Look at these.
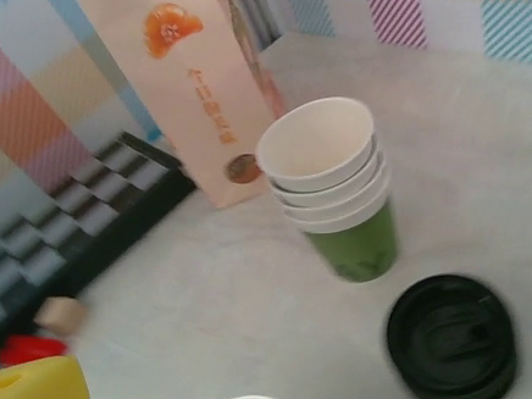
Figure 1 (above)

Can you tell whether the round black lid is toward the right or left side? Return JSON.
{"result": "right"}
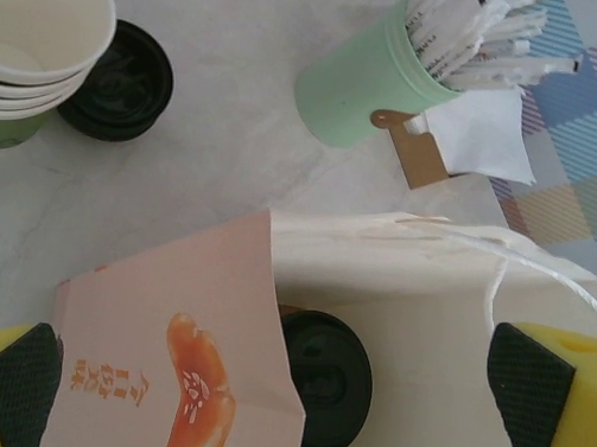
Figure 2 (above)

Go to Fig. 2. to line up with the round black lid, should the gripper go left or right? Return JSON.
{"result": "left"}
